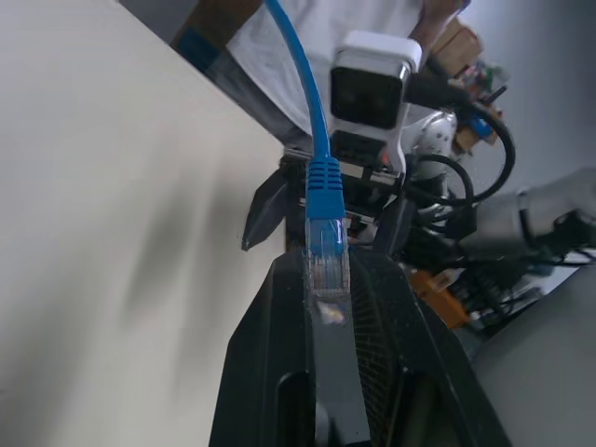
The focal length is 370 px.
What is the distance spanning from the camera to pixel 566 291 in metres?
0.32

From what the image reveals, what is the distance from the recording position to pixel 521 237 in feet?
1.11

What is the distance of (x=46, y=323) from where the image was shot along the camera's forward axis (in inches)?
7.29

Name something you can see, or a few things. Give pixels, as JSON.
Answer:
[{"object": "clear plug", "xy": [325, 270]}]

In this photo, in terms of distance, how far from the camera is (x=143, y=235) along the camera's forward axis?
0.917 feet

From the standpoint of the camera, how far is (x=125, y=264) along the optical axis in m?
0.25

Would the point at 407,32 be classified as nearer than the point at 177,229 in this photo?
No

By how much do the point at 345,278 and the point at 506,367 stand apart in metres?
0.30

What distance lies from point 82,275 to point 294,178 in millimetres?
140

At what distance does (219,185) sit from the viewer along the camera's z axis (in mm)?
418

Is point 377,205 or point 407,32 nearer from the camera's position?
point 377,205

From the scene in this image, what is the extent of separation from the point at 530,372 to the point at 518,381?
12 millimetres

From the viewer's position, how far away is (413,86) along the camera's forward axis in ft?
0.60

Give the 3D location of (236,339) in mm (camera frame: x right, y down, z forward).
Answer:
(-11, 20, 65)

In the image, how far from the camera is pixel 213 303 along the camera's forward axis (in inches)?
11.33

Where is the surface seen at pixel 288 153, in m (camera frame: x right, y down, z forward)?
(-0.006, -0.047, 0.243)

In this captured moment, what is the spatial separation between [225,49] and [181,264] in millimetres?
771
